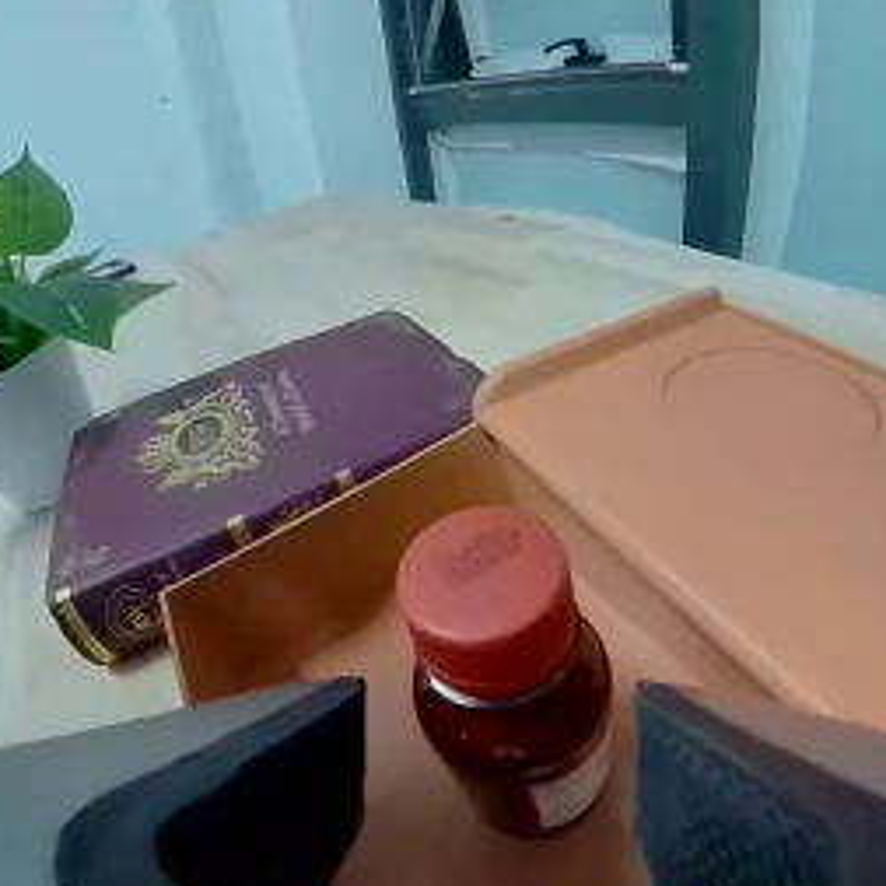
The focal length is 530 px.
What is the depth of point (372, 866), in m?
0.127
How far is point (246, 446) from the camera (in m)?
0.242
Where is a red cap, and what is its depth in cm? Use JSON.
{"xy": [485, 590], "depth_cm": 8.5}
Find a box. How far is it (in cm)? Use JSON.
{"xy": [236, 453], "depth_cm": 23.8}
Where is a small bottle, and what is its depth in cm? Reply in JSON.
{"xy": [516, 677], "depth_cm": 8.5}
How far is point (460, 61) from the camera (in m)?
1.267
